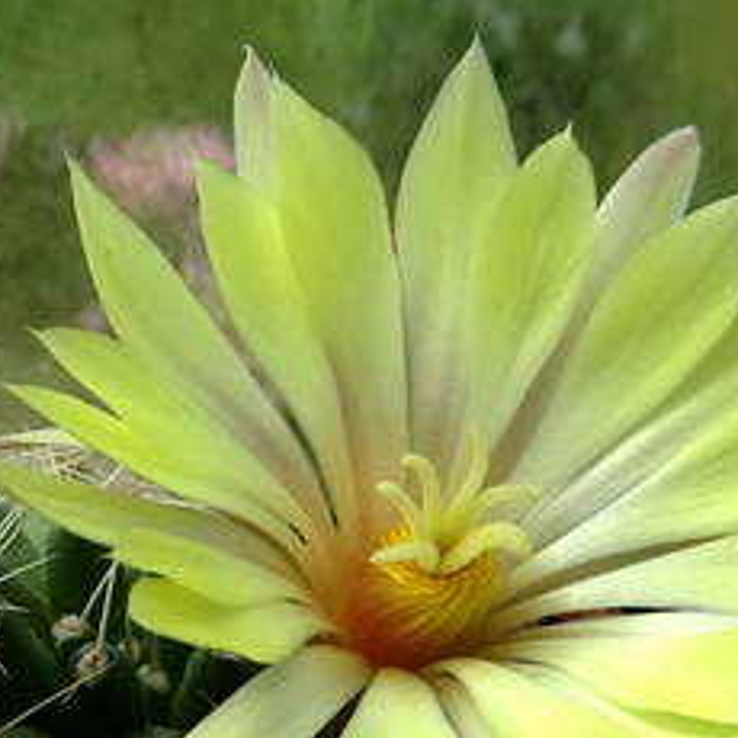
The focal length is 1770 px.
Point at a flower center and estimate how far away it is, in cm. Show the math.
Position in the image: (434, 566)
Edges: (373, 662), (489, 457)
Span in the image = sqrt((489 - 373)^2 + (662 - 457)^2) = 236 px
True span ≈ 1.5 cm
Distance = focal length * true span / span in the image = 1770 * 1.5 / 236 = 11.2 cm
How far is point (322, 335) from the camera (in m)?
0.112
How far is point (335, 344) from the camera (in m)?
0.113
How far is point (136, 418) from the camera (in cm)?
9.9
